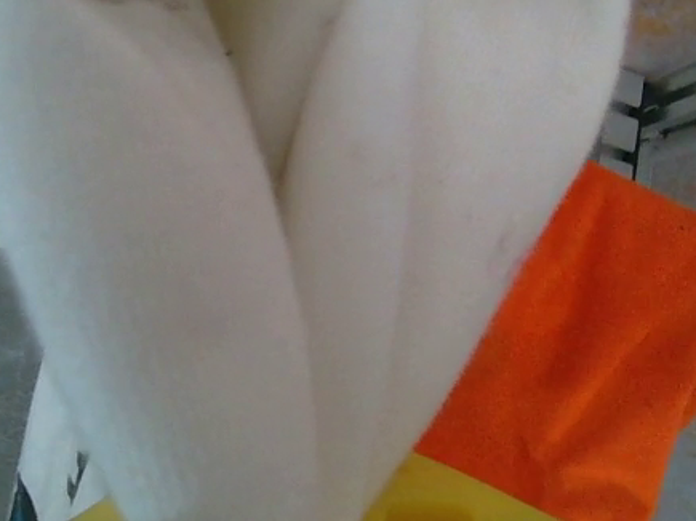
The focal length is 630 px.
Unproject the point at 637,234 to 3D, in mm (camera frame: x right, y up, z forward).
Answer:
(102, 10, 226)

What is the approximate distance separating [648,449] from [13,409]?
0.25 m

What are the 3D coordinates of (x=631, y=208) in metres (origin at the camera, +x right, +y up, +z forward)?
(0.102, 0.019, 0.230)

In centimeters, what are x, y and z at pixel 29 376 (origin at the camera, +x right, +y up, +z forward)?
(-13.8, -5.0, 26.5)

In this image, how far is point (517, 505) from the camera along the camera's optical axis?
0.07m

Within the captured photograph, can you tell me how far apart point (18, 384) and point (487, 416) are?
7.67 inches

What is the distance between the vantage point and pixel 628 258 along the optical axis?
222 millimetres

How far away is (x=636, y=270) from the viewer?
0.727 ft

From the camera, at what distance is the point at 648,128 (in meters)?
0.40

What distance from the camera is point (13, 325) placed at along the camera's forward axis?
265 mm

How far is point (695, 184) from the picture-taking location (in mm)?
399

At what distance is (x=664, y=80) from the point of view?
394 mm

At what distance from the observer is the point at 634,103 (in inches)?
15.63

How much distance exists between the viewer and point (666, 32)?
354 millimetres

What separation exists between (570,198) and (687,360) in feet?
0.23

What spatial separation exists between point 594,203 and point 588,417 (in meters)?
0.07
